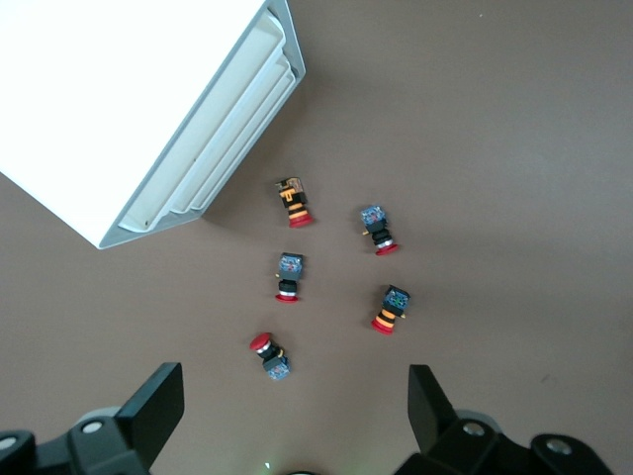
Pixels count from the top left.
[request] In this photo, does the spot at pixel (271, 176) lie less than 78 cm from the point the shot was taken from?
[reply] Yes.
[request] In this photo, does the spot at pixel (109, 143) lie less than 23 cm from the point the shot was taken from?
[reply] No.
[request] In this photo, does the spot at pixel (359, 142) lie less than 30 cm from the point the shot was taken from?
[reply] No.
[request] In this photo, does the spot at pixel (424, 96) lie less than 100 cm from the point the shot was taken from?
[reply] Yes.
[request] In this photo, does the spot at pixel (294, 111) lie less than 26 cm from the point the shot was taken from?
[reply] No.
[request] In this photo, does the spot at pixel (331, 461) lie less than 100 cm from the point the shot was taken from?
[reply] Yes.
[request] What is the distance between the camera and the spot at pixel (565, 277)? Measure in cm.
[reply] Estimated at 63.1 cm.
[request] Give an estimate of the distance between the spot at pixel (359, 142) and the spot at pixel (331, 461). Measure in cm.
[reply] roughly 57.3 cm
